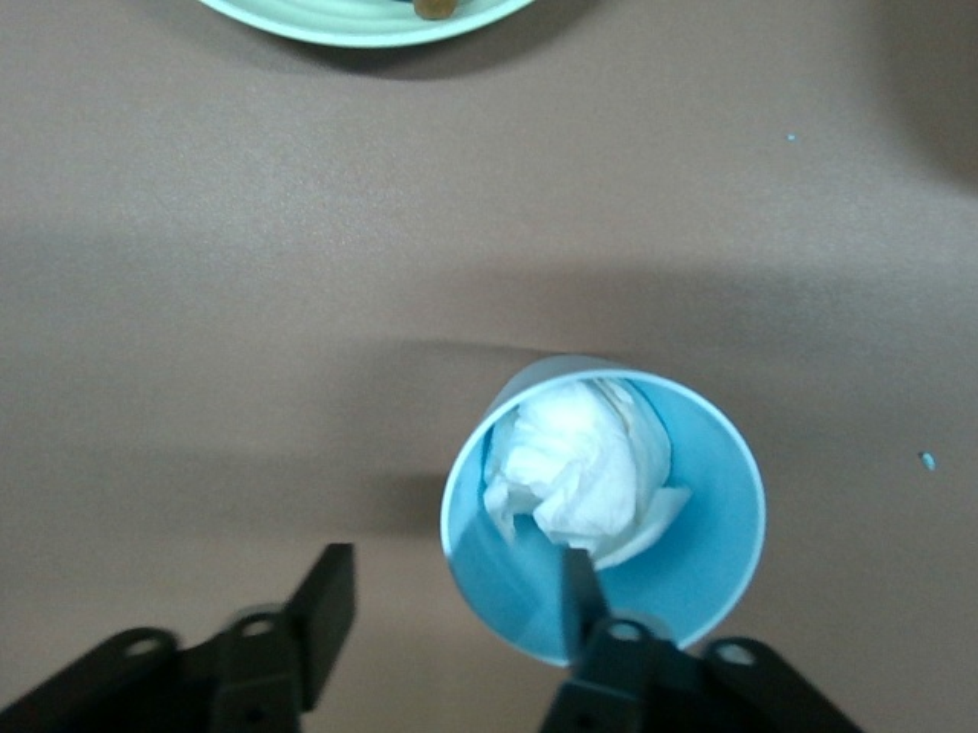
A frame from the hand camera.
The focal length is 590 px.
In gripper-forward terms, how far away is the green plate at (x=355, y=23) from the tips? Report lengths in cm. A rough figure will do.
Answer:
3
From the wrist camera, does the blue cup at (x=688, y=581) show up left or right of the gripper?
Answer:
right
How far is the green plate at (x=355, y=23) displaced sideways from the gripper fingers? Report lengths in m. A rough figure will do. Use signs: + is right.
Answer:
-0.03
